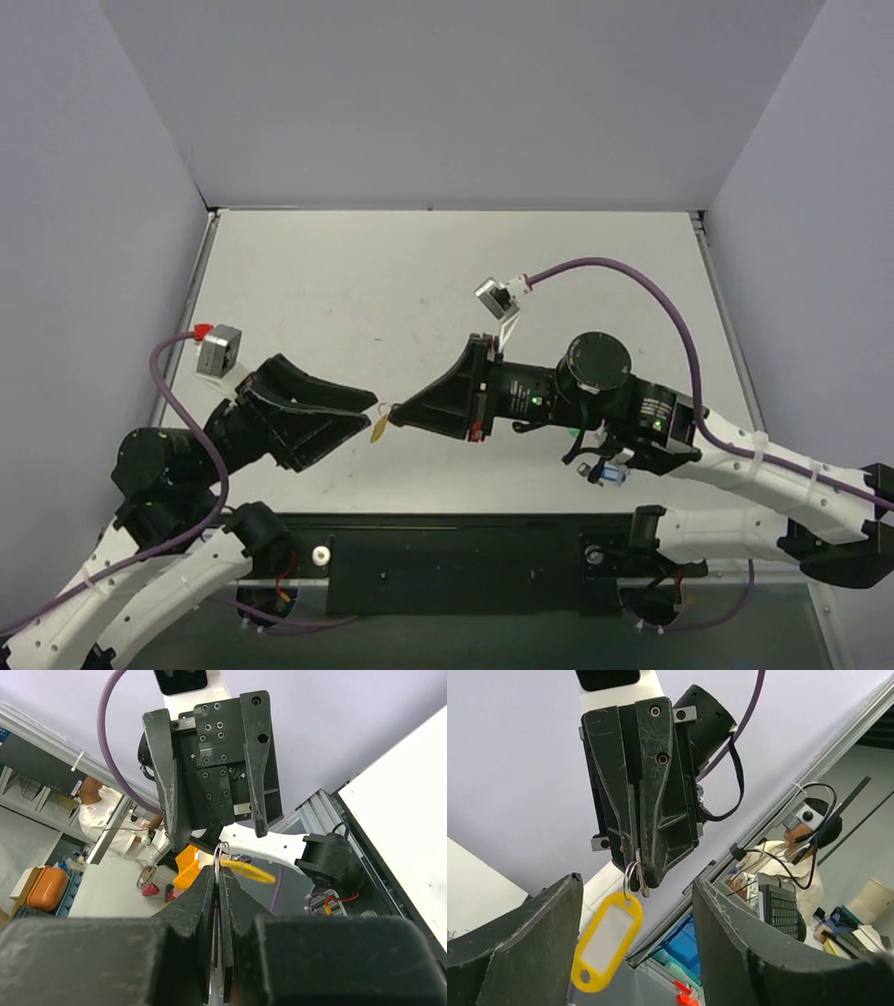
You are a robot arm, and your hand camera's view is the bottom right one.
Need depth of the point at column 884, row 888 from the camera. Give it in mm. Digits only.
2968
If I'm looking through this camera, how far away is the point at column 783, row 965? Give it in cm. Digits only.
6.4
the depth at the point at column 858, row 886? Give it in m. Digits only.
3.391
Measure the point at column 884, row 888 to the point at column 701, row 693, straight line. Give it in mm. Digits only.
3196
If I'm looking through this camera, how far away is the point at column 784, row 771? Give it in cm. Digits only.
84.4
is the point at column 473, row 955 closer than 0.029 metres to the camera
No.
